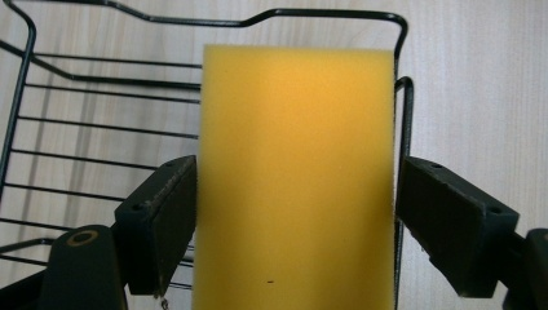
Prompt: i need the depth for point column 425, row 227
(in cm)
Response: Somewhere near 8.3 cm.

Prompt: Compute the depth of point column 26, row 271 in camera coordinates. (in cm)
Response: 17.1 cm or so.

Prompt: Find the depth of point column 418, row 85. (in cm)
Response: It's 16.7 cm away.

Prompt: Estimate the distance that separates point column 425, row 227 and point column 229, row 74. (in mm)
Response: 85 mm or so.

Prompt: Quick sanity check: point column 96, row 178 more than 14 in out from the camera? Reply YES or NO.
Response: NO.

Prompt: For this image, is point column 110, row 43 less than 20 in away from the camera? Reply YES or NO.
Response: YES.

